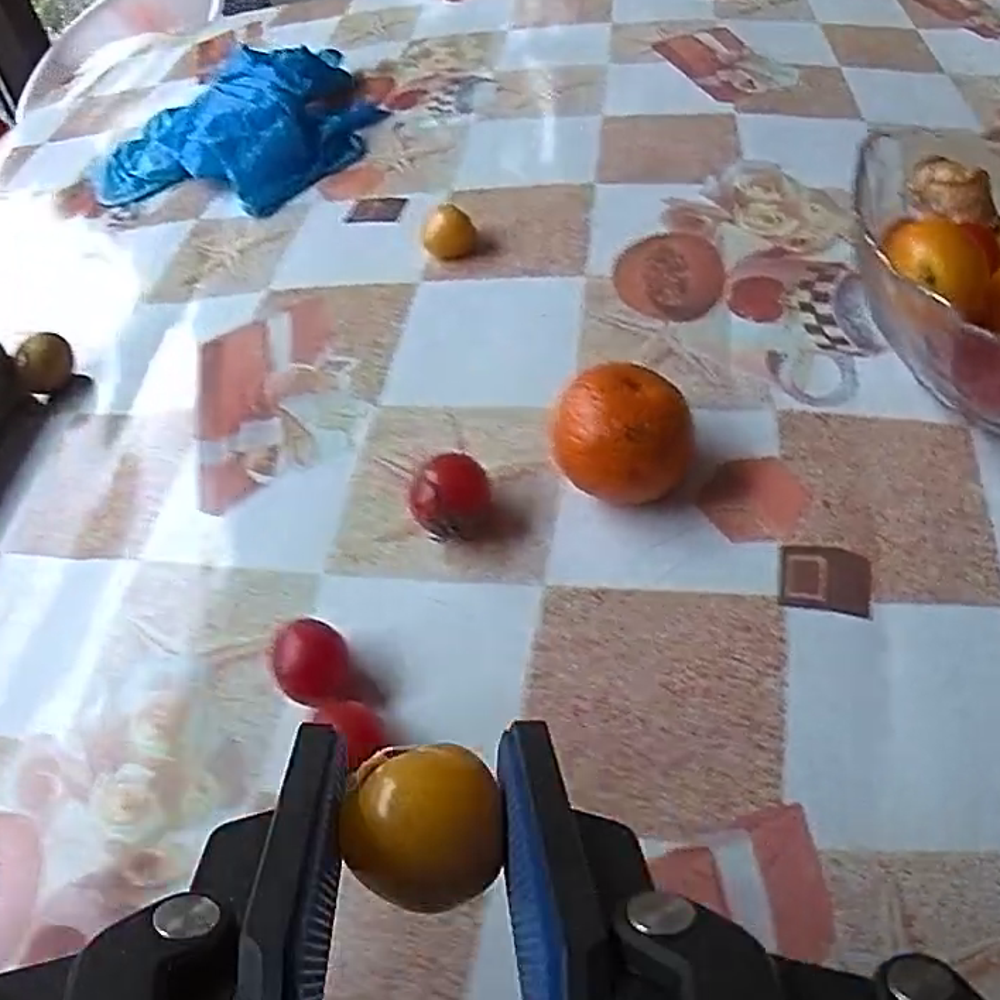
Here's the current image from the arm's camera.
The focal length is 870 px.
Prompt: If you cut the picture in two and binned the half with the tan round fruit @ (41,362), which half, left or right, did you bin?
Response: left

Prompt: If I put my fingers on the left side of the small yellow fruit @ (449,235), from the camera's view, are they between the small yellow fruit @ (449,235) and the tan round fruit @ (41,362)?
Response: yes

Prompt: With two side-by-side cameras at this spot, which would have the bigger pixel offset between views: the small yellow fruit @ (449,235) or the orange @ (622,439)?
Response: the orange

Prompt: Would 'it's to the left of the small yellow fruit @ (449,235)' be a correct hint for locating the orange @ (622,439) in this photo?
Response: no

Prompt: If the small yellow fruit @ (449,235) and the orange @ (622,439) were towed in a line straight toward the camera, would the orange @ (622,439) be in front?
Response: yes

